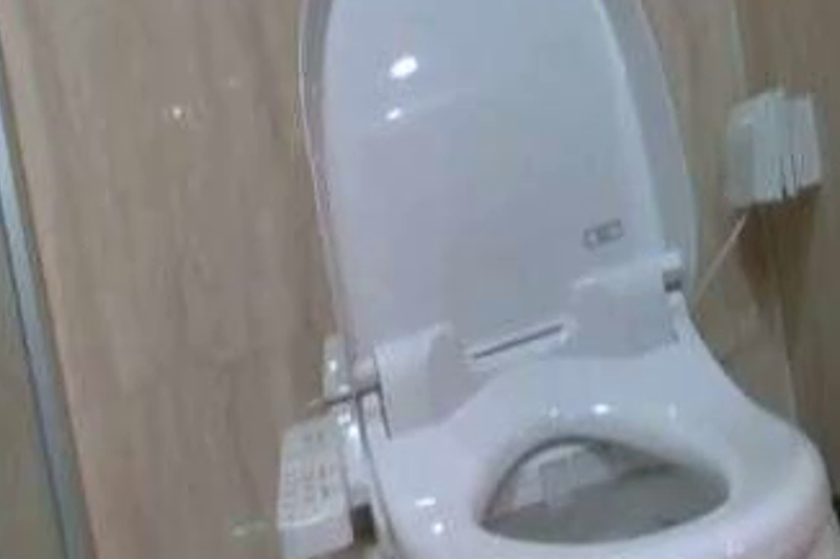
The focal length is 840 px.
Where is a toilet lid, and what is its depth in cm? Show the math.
Position in the image: (493, 135)
Opposite edges: (307, 127), (659, 59)
Size in pixels = √((659 - 307)² + (127 - 59)²) = 359 px
Real size ≈ 39.0 cm
Distance = focal length × real size / size in pixels = 840 × 39.0 / 359 = 91.3 cm
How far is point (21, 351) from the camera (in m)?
1.156
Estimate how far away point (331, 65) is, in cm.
93.7
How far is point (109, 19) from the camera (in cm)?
118.5
